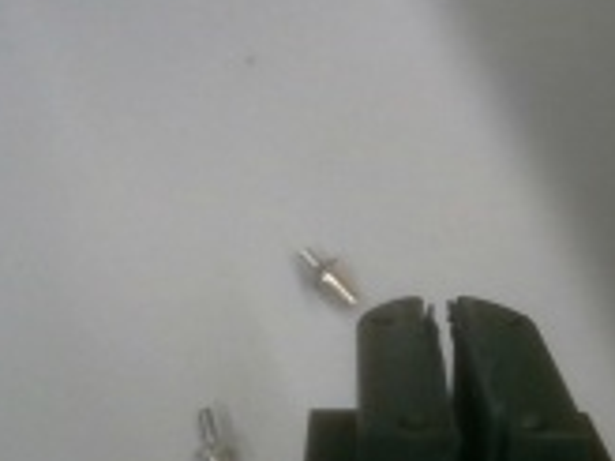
> how far away is the spot at [324, 264] from the camera in this shot
It's roughly 0.183 m from the lens.
> What's the straight distance from the spot at [395, 20] over to the spot at [410, 133]?
Somewhere around 0.031 m.
> What's the distance from my viewpoint to the spot at [410, 133]?
Around 0.194 m.
> I'd like to know the distance between the spot at [324, 264] and the spot at [20, 380].
Best guess: 0.070 m.
> Is the spot at [20, 380] set back farther from the camera than the spot at [395, 20]?
no
> How far back from the lens is the spot at [65, 178]?
Around 0.194 m.
> Depth reading at the spot at [335, 155]?
That's 0.193 m.
> What's the length of the vector from the spot at [301, 324] to the spot at [335, 155]?
approx 0.041 m
